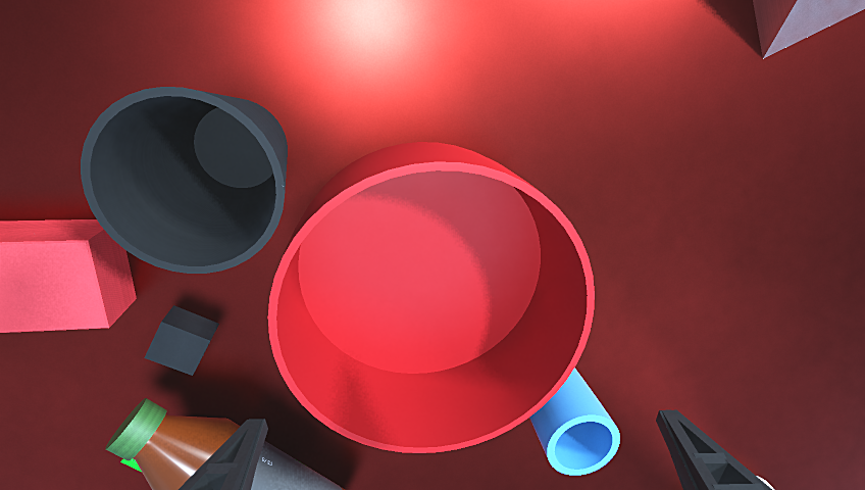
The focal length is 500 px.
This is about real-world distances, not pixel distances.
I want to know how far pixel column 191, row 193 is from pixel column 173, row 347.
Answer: Around 0.092 m.
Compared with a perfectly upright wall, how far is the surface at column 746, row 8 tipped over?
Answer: Around 90°.
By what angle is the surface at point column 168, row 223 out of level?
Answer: Around 83°.
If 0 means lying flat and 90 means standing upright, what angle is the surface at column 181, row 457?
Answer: Around 46°.
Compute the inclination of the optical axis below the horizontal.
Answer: Around 68°.
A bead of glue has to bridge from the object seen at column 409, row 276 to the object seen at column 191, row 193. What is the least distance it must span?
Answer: Around 0.011 m.
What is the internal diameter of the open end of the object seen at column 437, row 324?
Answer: Around 0.145 m.
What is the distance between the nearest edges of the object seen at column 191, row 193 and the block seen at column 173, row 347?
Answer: Around 0.073 m.
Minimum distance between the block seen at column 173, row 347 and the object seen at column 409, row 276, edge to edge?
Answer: Around 0.047 m.
